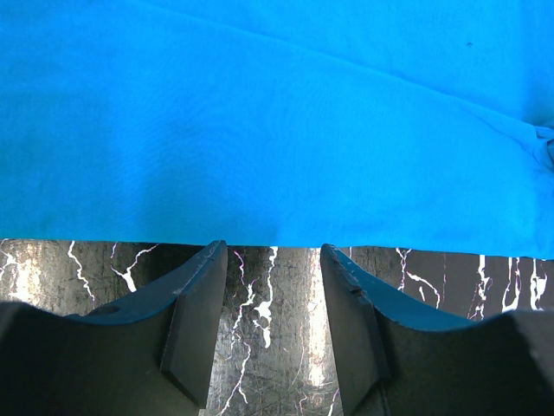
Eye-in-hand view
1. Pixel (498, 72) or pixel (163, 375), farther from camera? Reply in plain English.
My answer is pixel (498, 72).
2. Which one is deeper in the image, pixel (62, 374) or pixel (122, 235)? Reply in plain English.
Farther: pixel (122, 235)
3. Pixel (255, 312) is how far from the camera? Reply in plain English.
I'd say 19.2 cm.
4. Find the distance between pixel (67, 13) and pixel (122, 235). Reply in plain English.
I get 10.7 cm.
